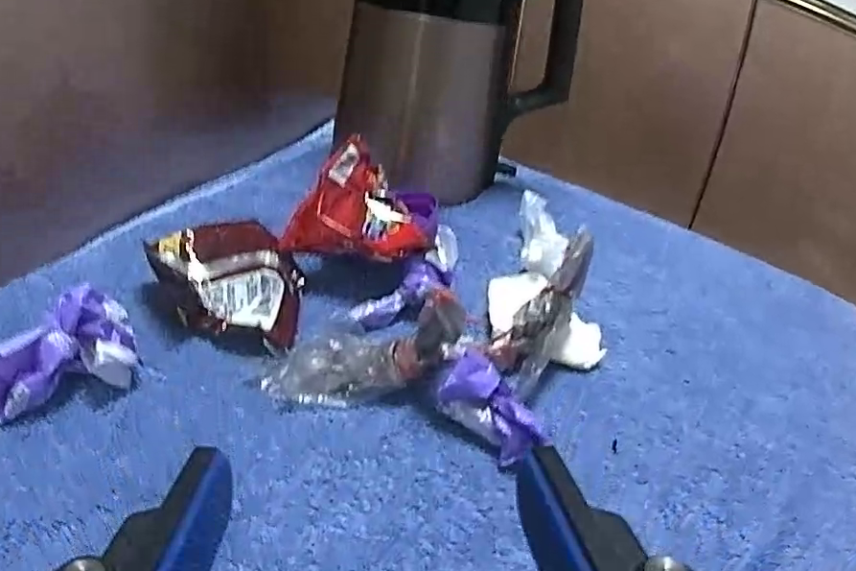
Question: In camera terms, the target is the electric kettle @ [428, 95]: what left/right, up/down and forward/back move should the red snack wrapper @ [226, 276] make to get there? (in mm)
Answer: 134 mm right; 150 mm up; 101 mm forward

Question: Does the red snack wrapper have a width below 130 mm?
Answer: yep

